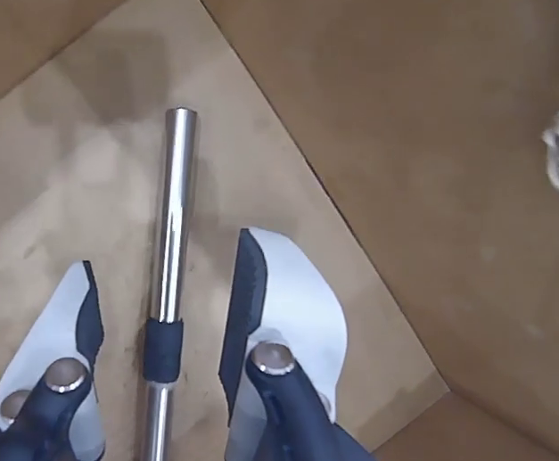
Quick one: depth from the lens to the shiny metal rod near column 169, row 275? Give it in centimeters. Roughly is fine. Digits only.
21
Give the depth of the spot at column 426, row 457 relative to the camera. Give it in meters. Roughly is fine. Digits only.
0.26
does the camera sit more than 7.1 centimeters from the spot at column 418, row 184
Yep
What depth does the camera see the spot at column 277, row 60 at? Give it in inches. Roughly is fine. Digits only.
8
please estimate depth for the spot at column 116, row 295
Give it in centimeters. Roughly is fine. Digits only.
21
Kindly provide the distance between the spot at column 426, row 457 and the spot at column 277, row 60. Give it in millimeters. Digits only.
229
